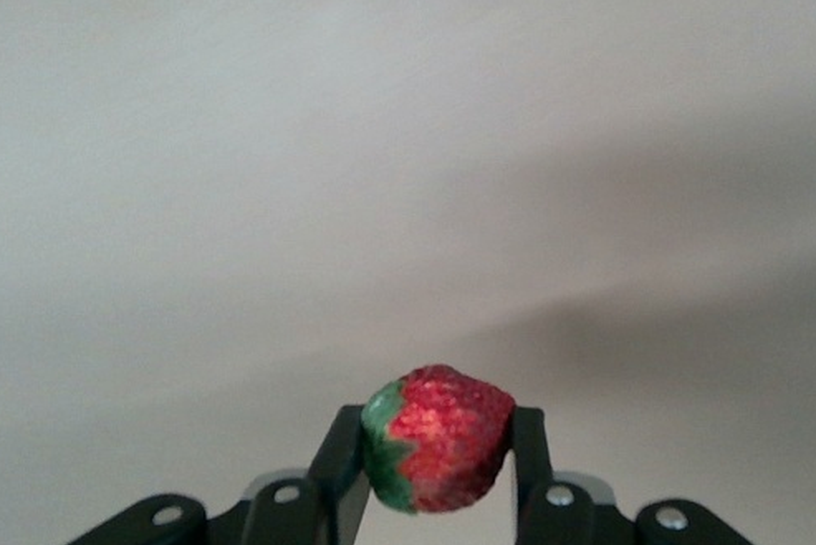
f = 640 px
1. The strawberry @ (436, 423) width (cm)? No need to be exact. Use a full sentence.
The width of the strawberry @ (436, 423) is 3 cm.
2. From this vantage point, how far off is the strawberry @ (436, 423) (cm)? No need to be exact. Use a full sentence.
The camera depth at the strawberry @ (436, 423) is 14 cm.
